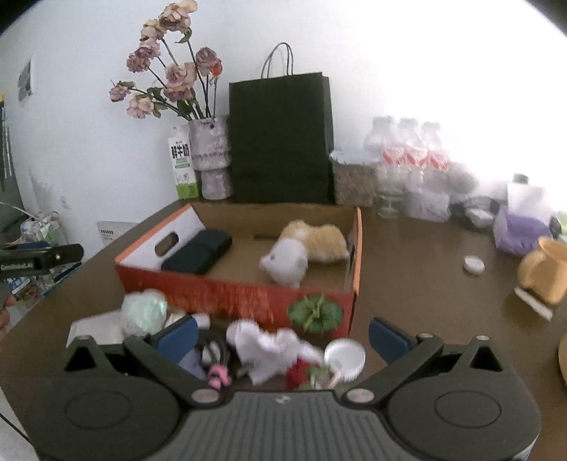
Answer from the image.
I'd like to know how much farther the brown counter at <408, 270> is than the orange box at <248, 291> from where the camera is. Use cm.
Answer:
11.8 centimetres
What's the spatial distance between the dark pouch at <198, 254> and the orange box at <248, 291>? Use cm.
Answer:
17.8 centimetres
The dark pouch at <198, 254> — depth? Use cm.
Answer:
41.5 centimetres
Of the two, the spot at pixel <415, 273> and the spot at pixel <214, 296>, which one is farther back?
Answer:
The spot at pixel <415, 273>
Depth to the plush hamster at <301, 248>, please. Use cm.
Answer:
37.3 centimetres
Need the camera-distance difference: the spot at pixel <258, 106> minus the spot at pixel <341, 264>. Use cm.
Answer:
16.2 centimetres
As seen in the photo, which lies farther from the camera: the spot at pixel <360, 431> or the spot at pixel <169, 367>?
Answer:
The spot at pixel <169, 367>
